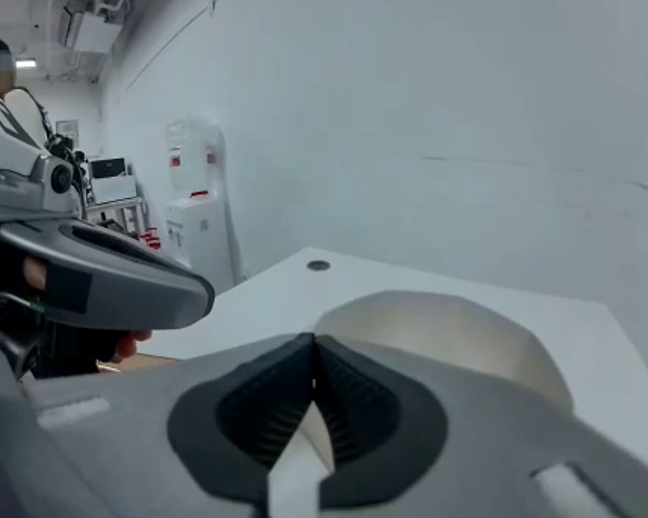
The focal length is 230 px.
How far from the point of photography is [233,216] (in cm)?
124.3

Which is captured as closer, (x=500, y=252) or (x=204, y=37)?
(x=500, y=252)

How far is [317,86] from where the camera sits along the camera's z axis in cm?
76.0

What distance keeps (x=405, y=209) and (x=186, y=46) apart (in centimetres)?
180.2

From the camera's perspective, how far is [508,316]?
1.392 ft

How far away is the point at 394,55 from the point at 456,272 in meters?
0.795

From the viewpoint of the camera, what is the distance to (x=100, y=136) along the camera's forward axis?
2433 millimetres

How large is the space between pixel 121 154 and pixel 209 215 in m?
2.209

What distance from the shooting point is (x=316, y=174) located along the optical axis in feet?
2.968

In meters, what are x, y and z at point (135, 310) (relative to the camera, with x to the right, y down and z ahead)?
(-0.082, 0.026, 0.083)

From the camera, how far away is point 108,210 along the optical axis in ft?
5.250

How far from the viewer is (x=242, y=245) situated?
1.277 metres

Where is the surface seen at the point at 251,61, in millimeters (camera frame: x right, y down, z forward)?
(-352, -972, 847)

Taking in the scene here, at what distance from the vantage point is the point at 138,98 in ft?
4.900

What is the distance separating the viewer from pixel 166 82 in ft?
3.990

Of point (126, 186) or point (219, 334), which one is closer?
point (219, 334)

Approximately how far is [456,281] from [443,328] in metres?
0.277

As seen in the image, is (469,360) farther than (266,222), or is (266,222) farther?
(266,222)

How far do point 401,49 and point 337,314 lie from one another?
86.5 centimetres

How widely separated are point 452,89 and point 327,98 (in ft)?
1.523

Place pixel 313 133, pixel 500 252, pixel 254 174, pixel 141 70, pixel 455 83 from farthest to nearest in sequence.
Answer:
pixel 141 70 → pixel 254 174 → pixel 313 133 → pixel 500 252 → pixel 455 83

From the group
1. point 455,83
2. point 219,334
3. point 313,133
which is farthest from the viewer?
point 313,133

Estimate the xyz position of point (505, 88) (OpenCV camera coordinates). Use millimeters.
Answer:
(575, -494, 486)
